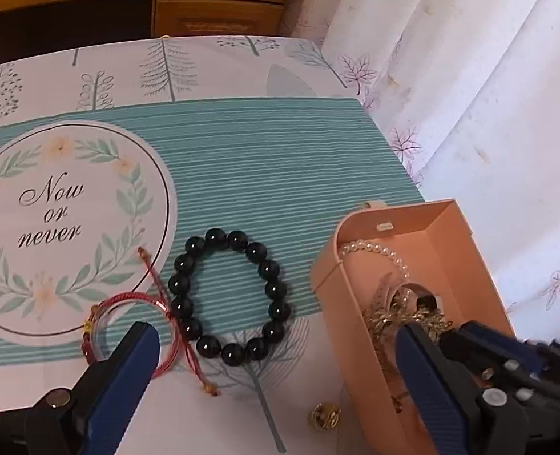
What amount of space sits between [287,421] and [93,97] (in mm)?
336

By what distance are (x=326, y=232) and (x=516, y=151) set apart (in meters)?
0.242

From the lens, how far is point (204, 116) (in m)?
0.322

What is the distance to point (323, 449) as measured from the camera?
192 millimetres

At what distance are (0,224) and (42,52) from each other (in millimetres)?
787

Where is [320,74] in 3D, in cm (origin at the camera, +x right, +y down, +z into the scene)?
(5.2, -19.4, 41.5)

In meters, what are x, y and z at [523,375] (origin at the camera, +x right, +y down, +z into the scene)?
(0.112, 0.068, 0.122)

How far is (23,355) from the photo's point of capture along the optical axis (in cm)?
17.2

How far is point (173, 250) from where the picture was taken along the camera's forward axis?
0.793 feet

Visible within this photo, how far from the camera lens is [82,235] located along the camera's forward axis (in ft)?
0.748

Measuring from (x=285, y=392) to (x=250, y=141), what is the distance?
21.7 centimetres

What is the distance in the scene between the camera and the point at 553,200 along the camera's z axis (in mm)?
305

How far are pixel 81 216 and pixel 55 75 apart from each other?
20.7cm

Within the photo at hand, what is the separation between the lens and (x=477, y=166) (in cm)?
36.3

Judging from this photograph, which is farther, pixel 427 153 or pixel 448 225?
pixel 427 153

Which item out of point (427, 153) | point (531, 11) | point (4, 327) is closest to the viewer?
point (4, 327)

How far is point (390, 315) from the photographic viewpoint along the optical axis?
22.8 centimetres

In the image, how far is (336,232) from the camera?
221 mm

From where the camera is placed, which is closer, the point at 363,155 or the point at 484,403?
the point at 484,403

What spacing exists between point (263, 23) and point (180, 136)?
2.352 ft

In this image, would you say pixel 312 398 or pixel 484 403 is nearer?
pixel 484 403

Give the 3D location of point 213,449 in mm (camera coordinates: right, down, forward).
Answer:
(-40, 133, 178)

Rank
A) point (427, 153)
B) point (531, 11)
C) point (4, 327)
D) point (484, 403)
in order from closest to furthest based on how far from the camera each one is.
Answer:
point (484, 403) < point (4, 327) < point (531, 11) < point (427, 153)
